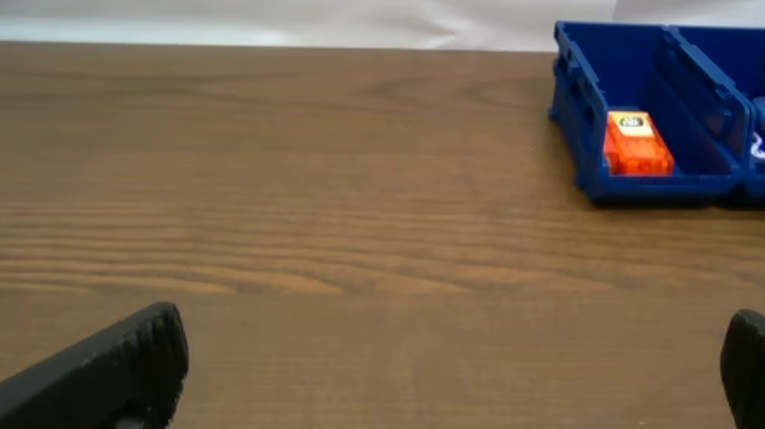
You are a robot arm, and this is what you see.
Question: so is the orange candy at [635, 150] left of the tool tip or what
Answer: no

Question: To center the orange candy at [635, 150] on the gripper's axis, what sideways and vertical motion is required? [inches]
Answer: The gripper should go 4.7 inches to the right and 4.4 inches down.

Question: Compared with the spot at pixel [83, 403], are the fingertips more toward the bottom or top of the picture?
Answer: The fingertips are nearer the top of the picture than the spot at pixel [83, 403].

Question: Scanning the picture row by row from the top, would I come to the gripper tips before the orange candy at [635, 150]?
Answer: No.

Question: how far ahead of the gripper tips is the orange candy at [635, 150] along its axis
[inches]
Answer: Still 11.4 inches.

